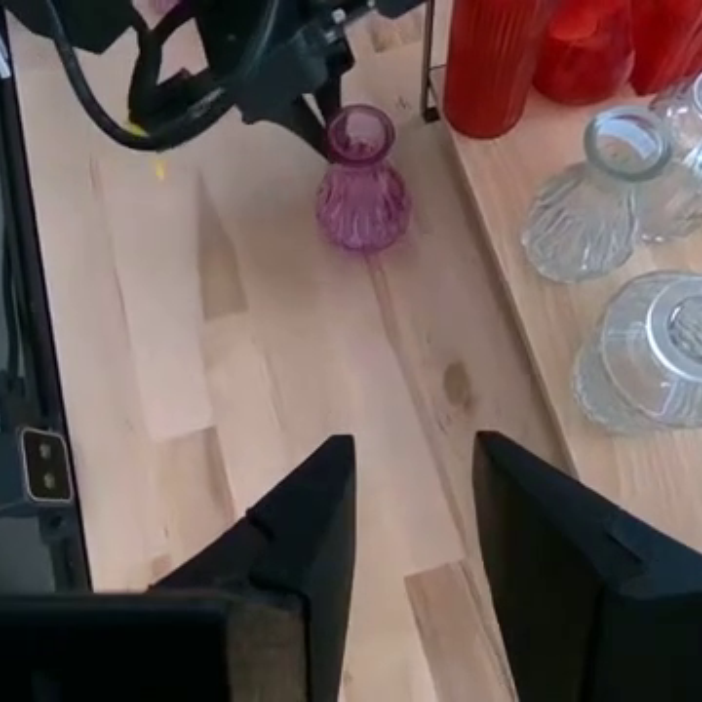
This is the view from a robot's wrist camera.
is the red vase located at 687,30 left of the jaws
No
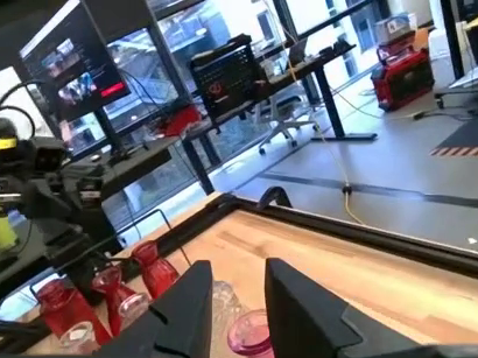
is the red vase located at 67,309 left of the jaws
Yes
